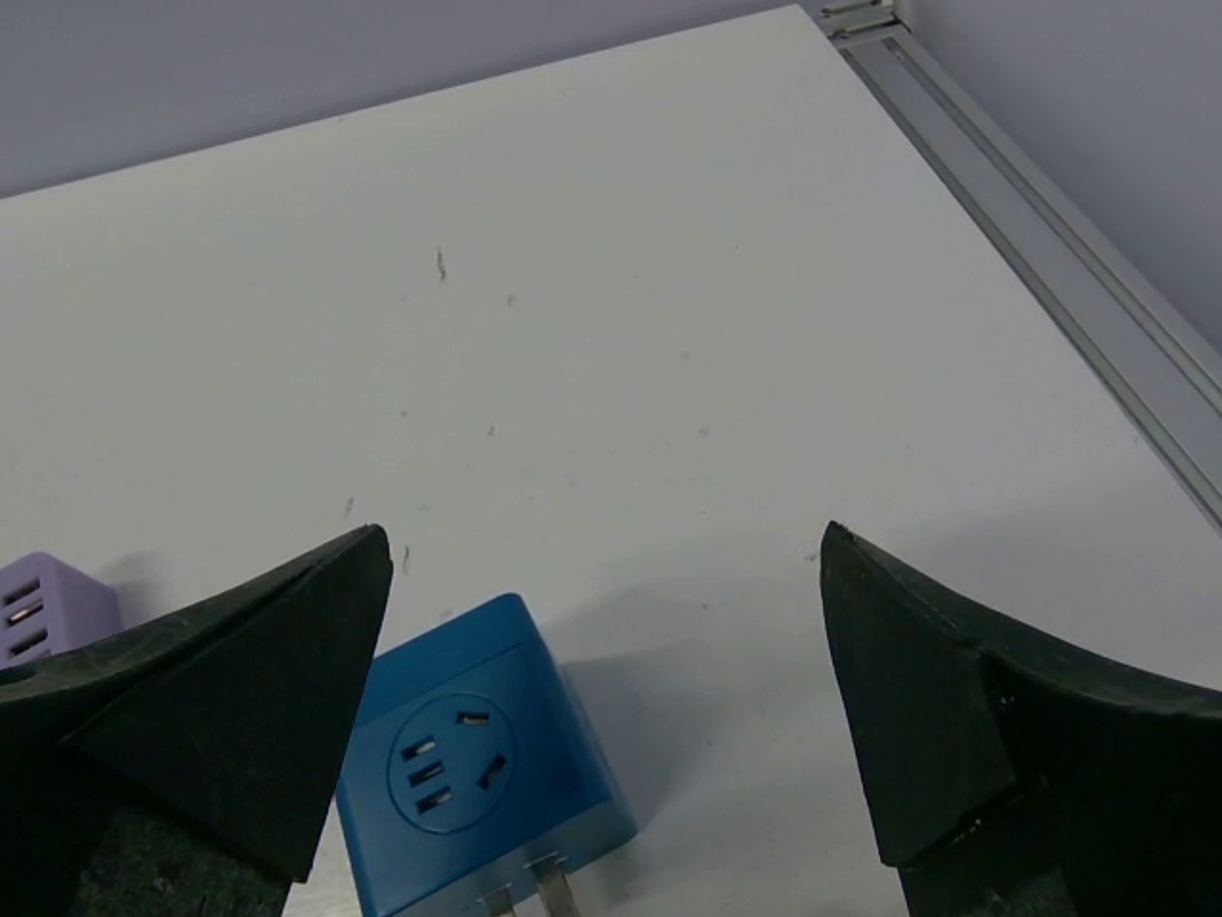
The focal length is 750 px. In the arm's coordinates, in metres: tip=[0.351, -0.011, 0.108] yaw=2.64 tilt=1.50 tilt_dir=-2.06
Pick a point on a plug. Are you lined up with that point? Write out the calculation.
Plug: pixel (478, 793)
Going straight down, the gripper lands at: (660, 708)
Gap right in the picture ≈ -0.035 m
Gap up in the picture ≈ -0.036 m
Picture right, in the arm's axes = (cos(yaw), sin(yaw)) = (cos(2.64), sin(2.64)) = (-0.877, 0.481)
Picture up, in the arm's axes = (-sin(yaw), cos(yaw)) = (-0.481, -0.877)
Move = gap right × picture right + gap up × picture up = -0.035 × (-0.877, 0.481) + (-0.036) × (-0.481, -0.877) = (0.048, 0.015) m
Target = tip + move = (0.351, -0.011) + (0.048, 0.015) = (0.399, 0.004) m
Length of the move = √(0.048² + 0.015²) = 0.050 m
Lined up (within 0.02 m)? 0.050 ≥ 0.02, so no
